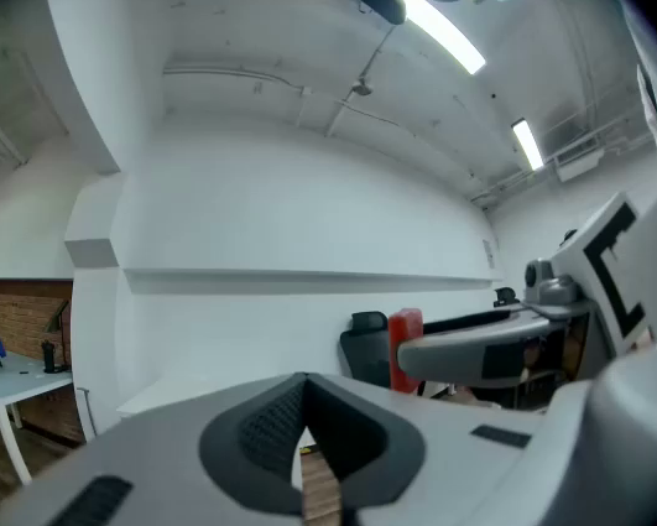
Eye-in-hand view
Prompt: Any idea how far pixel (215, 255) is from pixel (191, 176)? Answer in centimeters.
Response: Straight line: 69 centimetres.

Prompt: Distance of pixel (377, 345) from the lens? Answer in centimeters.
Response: I'd estimate 143 centimetres.

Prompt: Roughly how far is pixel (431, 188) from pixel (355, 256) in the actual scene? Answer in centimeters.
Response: The distance is about 200 centimetres.

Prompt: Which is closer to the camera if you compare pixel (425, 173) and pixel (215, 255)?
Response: Looks like pixel (215, 255).

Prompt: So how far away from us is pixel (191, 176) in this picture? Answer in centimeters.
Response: 114 centimetres or so.

